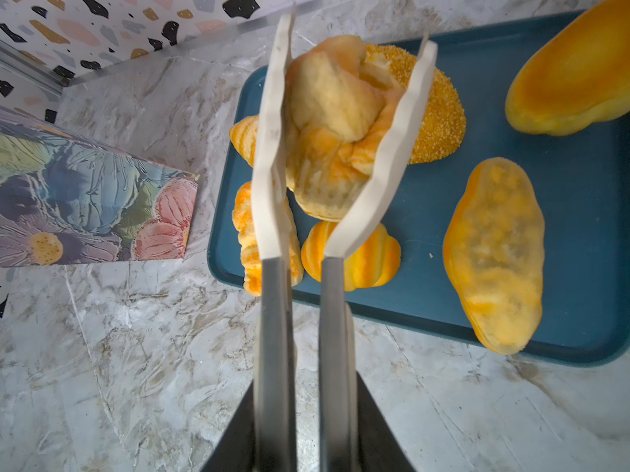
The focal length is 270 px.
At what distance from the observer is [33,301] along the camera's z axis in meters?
0.476

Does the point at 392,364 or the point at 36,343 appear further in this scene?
the point at 36,343

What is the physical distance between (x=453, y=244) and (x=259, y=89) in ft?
1.009

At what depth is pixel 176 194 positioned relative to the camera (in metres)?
0.330

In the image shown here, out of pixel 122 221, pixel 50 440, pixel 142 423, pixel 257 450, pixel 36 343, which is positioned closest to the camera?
pixel 257 450

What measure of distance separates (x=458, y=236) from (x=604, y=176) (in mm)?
123

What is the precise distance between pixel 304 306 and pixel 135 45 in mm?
573

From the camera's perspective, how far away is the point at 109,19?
1.466 ft

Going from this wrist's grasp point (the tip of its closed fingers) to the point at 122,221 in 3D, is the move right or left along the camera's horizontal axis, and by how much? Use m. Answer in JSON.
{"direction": "left", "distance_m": 0.201}

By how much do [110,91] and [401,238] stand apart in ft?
1.985

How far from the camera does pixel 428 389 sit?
0.757 ft

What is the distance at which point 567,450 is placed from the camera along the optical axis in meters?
0.194

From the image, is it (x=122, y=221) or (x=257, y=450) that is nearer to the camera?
(x=257, y=450)

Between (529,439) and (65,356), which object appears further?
(65,356)

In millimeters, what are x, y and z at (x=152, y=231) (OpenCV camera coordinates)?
(-191, -4, 306)

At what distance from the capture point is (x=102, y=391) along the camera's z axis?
0.370 meters

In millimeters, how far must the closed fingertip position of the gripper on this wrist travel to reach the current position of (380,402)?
184

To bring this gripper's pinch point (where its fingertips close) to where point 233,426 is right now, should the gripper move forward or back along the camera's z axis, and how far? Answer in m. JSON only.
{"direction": "back", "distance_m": 0.028}

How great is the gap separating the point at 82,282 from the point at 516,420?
0.589m

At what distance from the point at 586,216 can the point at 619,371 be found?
104 millimetres

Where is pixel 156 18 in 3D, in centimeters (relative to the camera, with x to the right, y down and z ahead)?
(-27.0, -34.6, 43.9)

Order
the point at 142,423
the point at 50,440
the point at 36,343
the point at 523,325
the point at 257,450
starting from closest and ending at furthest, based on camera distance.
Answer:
the point at 257,450
the point at 523,325
the point at 142,423
the point at 50,440
the point at 36,343

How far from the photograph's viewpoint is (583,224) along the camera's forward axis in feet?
0.685

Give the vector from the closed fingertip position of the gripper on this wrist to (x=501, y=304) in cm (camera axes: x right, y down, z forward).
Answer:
(13.4, -0.5, 9.5)

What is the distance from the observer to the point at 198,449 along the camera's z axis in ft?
0.981

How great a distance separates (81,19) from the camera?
451 mm

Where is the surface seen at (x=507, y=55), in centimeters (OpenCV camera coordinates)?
(17.9, -15.8, 25.1)
